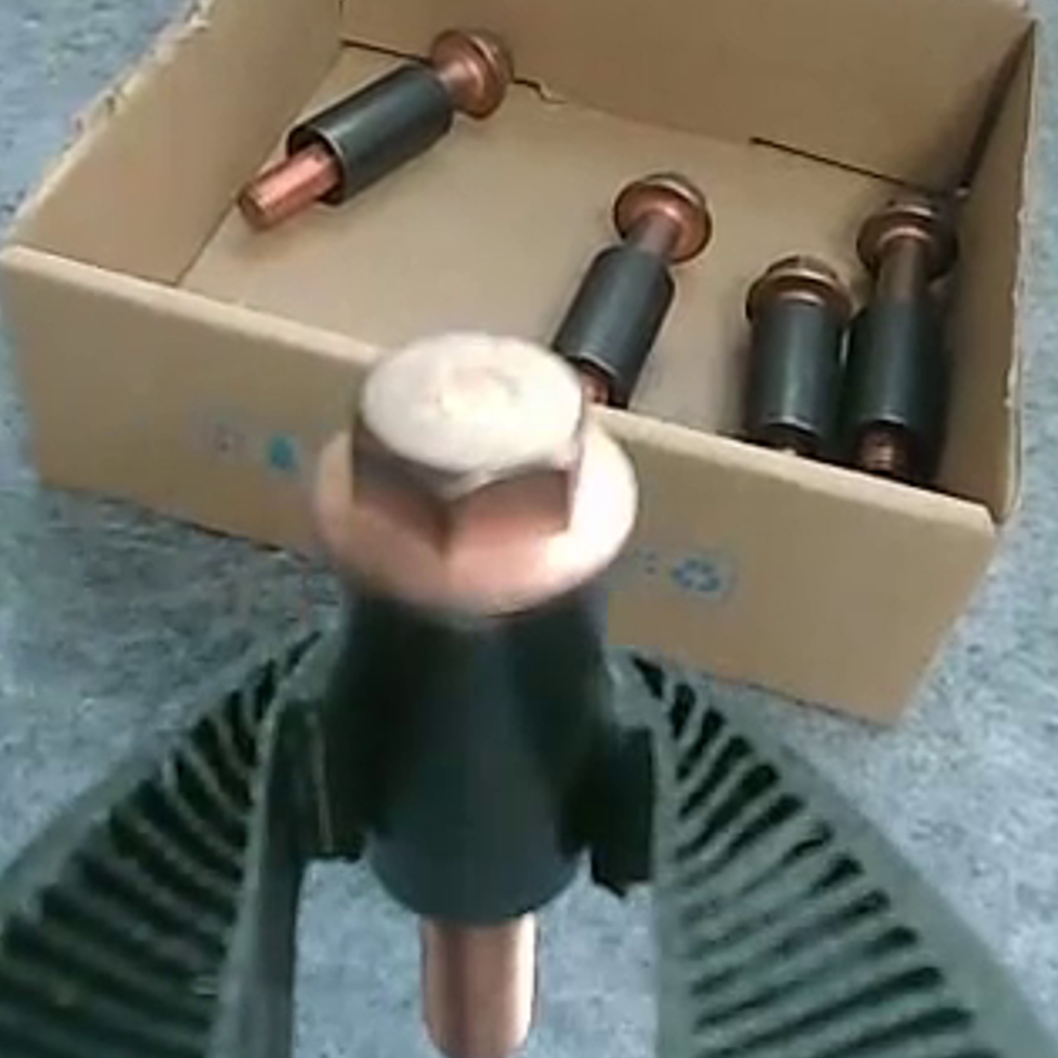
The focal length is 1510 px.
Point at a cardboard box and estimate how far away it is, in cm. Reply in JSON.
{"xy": [196, 350], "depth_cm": 22.4}
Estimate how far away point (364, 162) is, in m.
0.31
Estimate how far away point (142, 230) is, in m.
0.28
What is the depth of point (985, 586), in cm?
26.9
